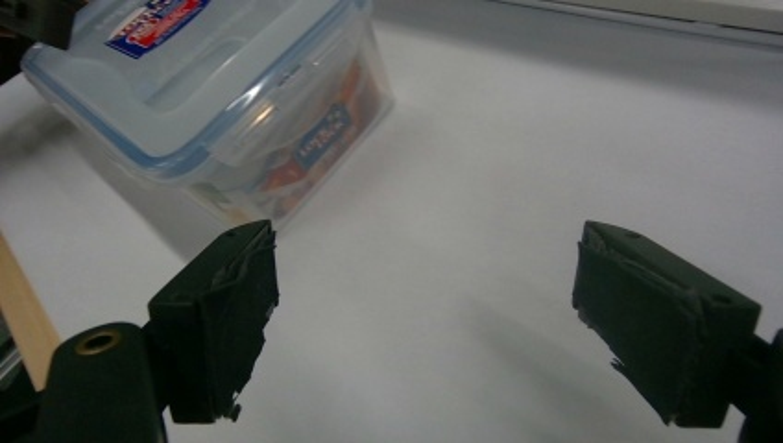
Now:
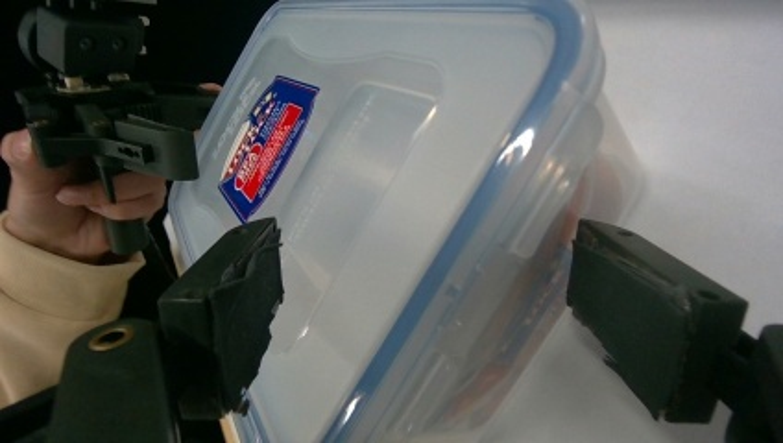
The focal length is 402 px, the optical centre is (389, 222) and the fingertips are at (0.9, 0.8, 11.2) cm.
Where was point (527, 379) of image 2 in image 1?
[317, 199]
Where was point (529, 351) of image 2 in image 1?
[318, 171]
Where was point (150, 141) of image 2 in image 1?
[27, 1]
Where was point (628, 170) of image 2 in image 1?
[383, 91]
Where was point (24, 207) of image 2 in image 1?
out of view
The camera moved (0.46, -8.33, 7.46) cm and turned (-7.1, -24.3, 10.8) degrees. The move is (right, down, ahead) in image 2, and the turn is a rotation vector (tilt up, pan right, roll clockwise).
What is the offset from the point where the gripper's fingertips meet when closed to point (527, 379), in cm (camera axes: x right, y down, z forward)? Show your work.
In image 1: (317, 199)
Lens distortion: small
Without the rotation = (317, 199) rotated by (7.1, 24.3, -10.8) degrees = (482, 145)
Parallax in y = 145 − 379 = -234 px
Pixels from centre = 145 − 222 = -77 px
Depth = (focal length × move down − pixels from centre × move ahead) ÷ parallax = (402 × (-8.33) − (-77) × 7.46) ÷ (-234) = (-3348.66 − (-574.42)) ÷ (-234) = -2774.24 ÷ (-234) = 11.9 cm
Right of the camera = (x − centre x) × depth ÷ focal length = (527 − 389) × 11.9 ÷ 402 = 4.1 cm
Down from the camera = (y − centre y) × depth ÷ focal length = (379 − 222) × 11.9 ÷ 402 = 4.6 cm
Offset = (right, down, depth) − fingertips = (4.1, 4.6, 11.9) − (0.9, 0.8, 11.2) = (3.2, 3.8, 0.7) cm
Is that point where the fingertips would close? no
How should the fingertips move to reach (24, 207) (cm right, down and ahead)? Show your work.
In image 1: out of view, so can't triangulate
Depth ≈ 23.4 cm
Right of the camera ≈ -21.5 cm
Down from the camera ≈ -0.9 cm
Offset = (right, down, depth) − fingertips = (-21.5, -0.9, 23.4) − (0.9, 0.8, 11.2) = (-22.4, -1.7, 12.2) cm
Is that point where the fingertips would close? no
